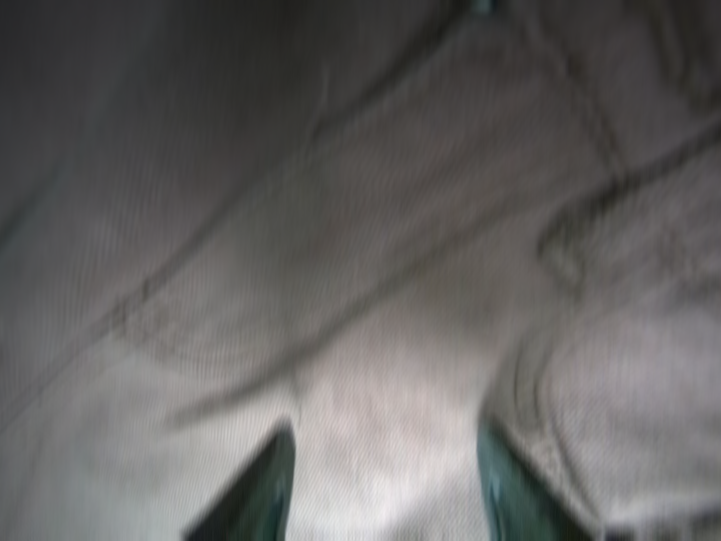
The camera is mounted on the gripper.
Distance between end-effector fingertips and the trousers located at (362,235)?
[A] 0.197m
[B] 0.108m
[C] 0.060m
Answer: C
